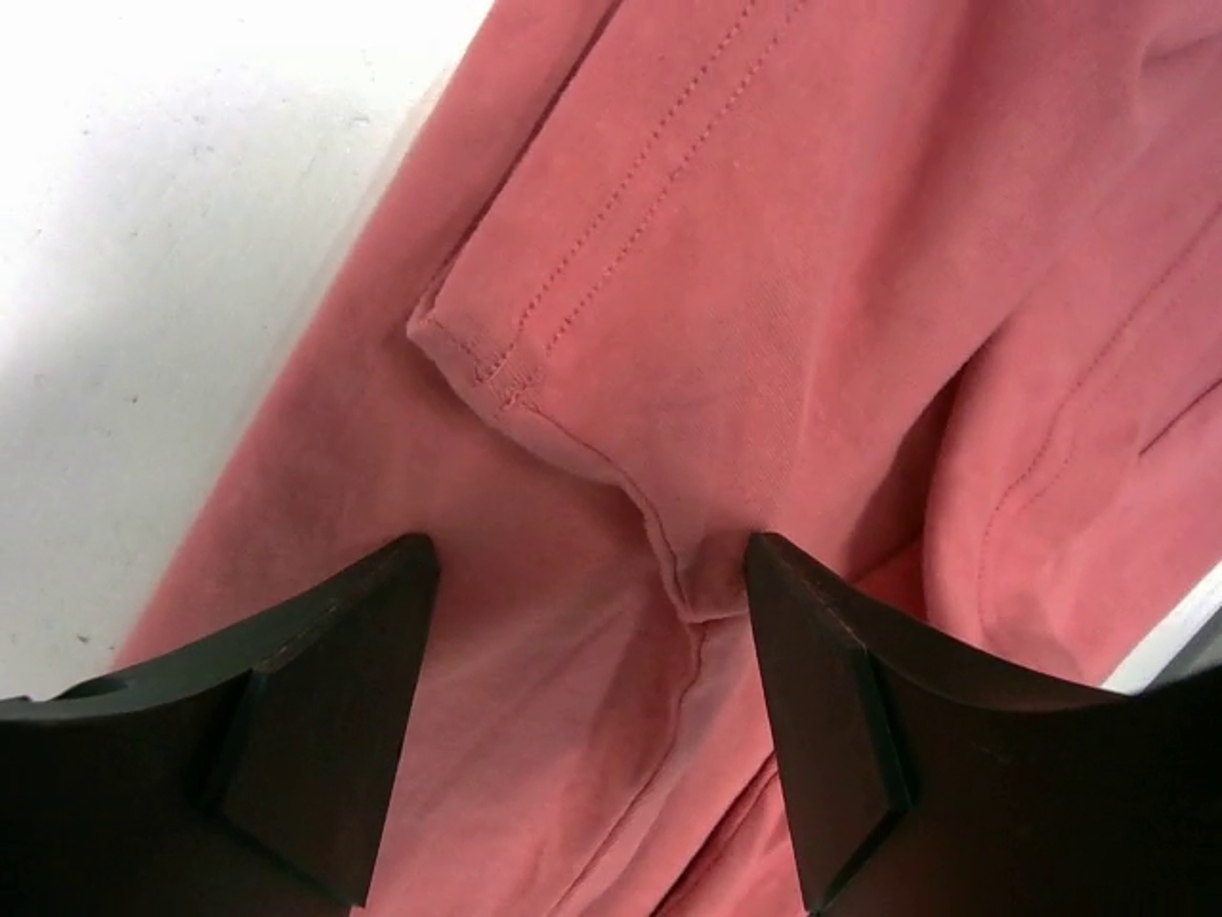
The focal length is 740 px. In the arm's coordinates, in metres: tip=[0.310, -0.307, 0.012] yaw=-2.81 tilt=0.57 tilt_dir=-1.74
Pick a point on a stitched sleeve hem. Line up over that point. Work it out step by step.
Stitched sleeve hem: pixel (554, 306)
Spot straight below the gripper: (589, 551)
Error right in the picture ≈ -0.007 m
Error up in the picture ≈ 0.050 m
Picture right, in the arm's axes = (cos(yaw), sin(yaw)) = (cos(-2.81), sin(-2.81)) = (-0.946, -0.326)
Picture up, in the arm's axes = (-sin(yaw), cos(yaw)) = (0.326, -0.946)
Move = error right * picture right + error up * picture up = -0.007 * (-0.946, -0.326) + 0.050 * (0.326, -0.946) = (0.023, -0.045) m
New position = tip + move = (0.310, -0.307) + (0.023, -0.045) = (0.333, -0.352) m
Length of the move = sqrt(0.023^2 + (-0.045)^2) = 0.051 m
Already lined up (within 0.02 m)? 0.051 >= 0.02, so no
